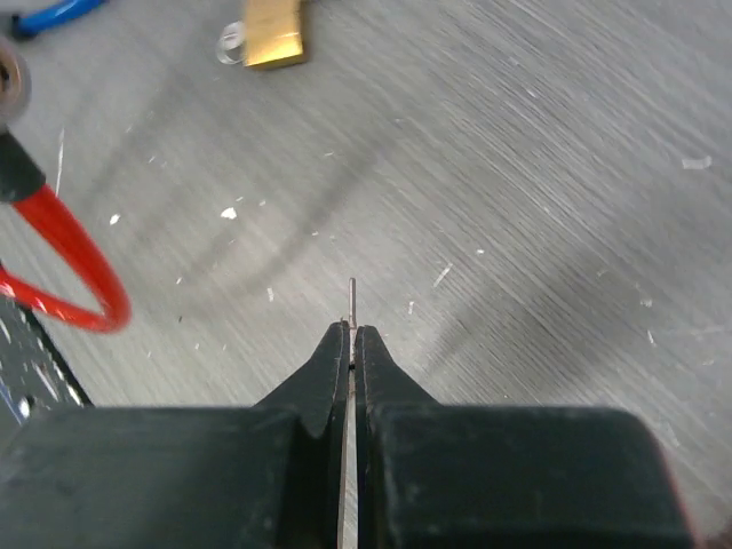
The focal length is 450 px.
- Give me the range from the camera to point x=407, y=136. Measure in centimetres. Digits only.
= 26.8
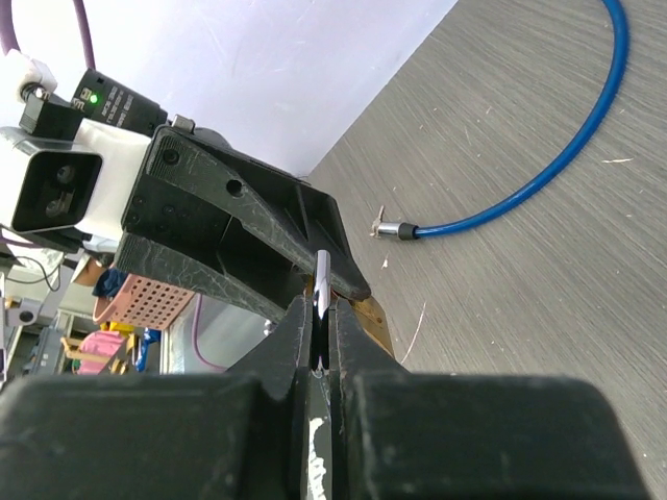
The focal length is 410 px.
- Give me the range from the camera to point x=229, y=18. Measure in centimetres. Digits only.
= 66.4
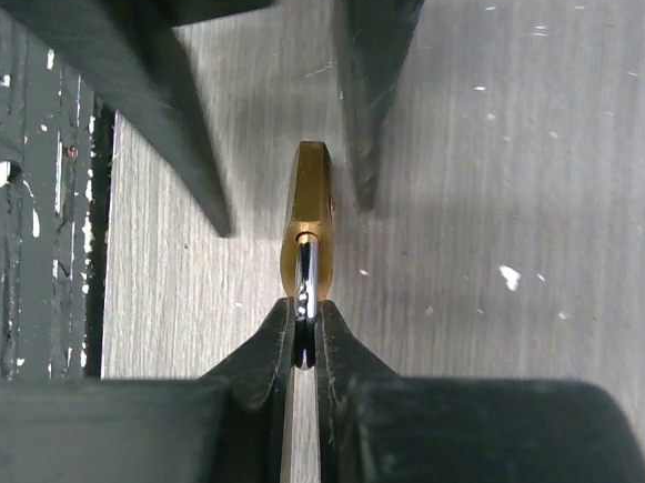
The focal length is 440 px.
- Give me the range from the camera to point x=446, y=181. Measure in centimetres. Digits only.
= 19.4
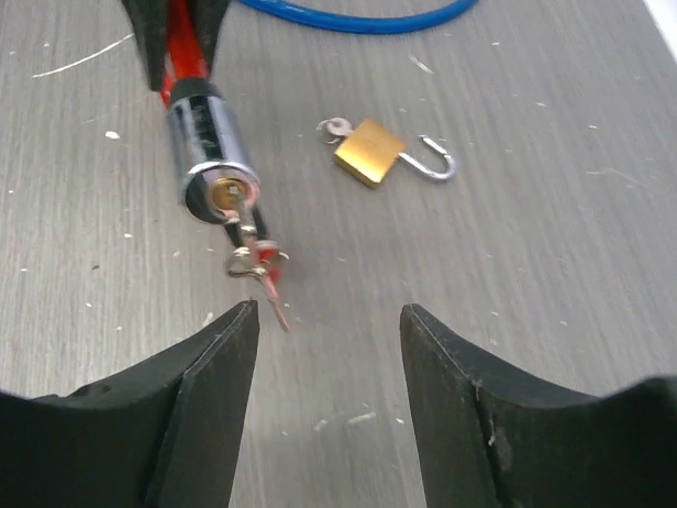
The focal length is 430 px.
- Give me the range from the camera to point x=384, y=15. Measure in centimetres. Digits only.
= 41.3
